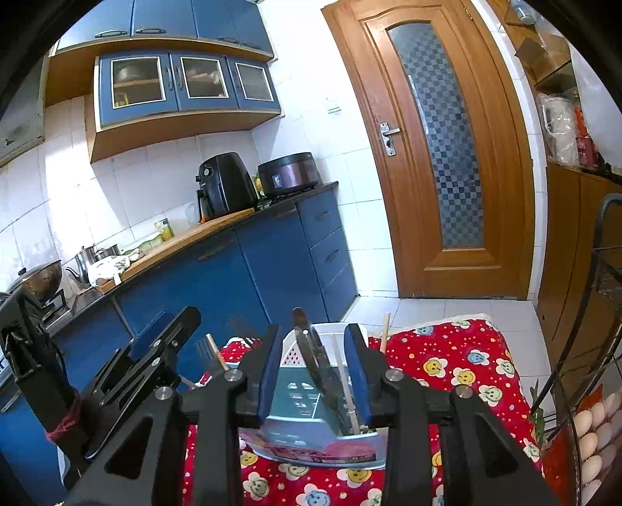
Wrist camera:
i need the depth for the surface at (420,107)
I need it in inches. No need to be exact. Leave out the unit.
35
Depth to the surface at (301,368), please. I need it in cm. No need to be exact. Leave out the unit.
23
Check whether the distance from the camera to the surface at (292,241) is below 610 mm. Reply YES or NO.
NO.
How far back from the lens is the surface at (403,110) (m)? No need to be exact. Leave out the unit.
0.93
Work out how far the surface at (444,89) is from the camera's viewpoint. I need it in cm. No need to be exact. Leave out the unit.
77
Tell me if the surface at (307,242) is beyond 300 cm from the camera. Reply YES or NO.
NO.
